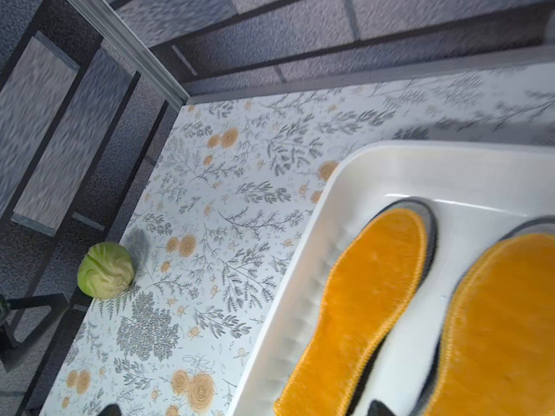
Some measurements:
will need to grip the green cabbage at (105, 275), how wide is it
8.7 centimetres
